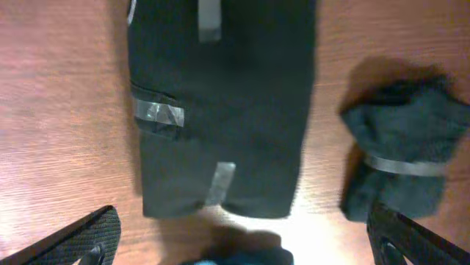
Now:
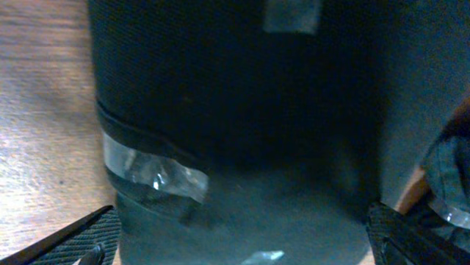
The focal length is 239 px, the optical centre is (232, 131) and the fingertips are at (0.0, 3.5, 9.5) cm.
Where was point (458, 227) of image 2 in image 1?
[384, 171]
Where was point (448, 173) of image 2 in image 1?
[361, 130]
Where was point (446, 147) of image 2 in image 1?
[357, 112]
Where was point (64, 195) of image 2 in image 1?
[107, 156]
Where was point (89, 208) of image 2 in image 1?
[121, 166]
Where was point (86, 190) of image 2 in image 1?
[119, 152]
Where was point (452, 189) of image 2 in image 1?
[366, 141]
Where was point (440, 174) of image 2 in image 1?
[357, 131]
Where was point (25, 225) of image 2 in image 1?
[82, 179]
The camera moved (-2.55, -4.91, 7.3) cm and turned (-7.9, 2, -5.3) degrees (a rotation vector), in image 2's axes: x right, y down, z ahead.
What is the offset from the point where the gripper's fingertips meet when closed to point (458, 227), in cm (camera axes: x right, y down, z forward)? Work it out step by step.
Match in image 1: (384, 171)
Lens distortion: small
Corrected for the turn = (384, 171) rotated by (7.9, -2, 5.3) degrees = (367, 150)
Shift in x = 367 - 458 = -91 px
Pixels from centre = 367 - 232 = 135 px
Depth = (focal length * move right - pixels from centre * move ahead) / shift = (239 * (-2.55) - 135 * 7.3) / (-91) = (-609.45 - 985.5) / (-91) = -1594.95 / (-91) = 17.5 cm
Right of the camera ≈ 16.7 cm
Down from the camera ≈ 7.1 cm
From the fingertips = (right, down, depth) - fingertips = (16.7, 7.1, 17.5) - (0.0, 3.5, 9.5) = (16.7, 3.6, 8.0) cm
Between the fingers? no
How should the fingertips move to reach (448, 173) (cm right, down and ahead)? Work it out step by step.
Match in image 1: (361, 130)
Lens distortion: small
Corrected for the turn = (361, 130) rotated by (7.9, -2, 5.3) degrees = (352, 109)
Shift in x = 352 - 448 = -96 px
Pixels from centre = 352 - 232 = 120 px
Depth = (focal length * move right - pixels from centre * move ahead) / shift = (239 * (-2.55) - 120 * 7.3) / (-96) = (-609.45 - 876) / (-96) = -1485.45 / (-96) = 15.5 cm
Right of the camera ≈ 14.2 cm
Down from the camera ≈ 2.7 cm
From the fingertips = (right, down, depth) - fingertips = (14.2, 2.7, 15.5) - (0.0, 3.5, 9.5) = (14.2, -0.8, 6.0) cm
Between the fingers? no
